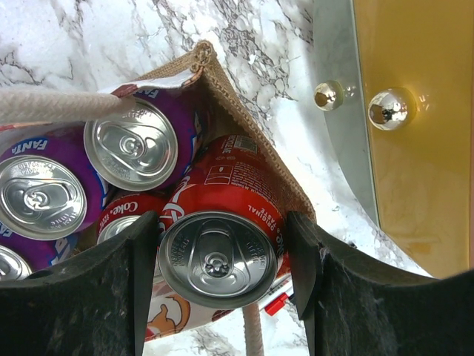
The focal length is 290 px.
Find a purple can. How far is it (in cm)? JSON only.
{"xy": [53, 194], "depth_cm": 16.7}
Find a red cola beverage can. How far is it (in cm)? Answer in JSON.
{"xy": [223, 222], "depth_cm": 12.0}
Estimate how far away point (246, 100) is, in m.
0.276
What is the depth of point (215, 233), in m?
0.122
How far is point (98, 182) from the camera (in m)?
0.176
